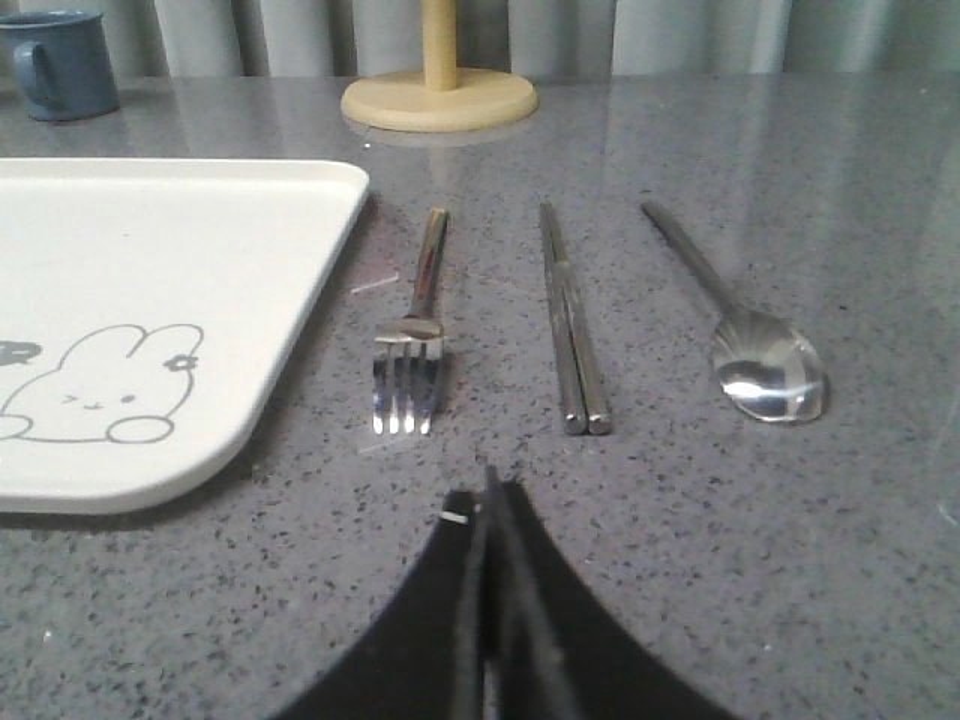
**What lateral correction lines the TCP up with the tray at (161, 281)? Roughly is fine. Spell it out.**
left by fourteen centimetres

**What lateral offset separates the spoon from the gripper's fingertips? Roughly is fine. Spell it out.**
right by ten centimetres

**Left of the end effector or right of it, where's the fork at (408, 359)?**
left

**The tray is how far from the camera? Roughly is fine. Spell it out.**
thirty-two centimetres

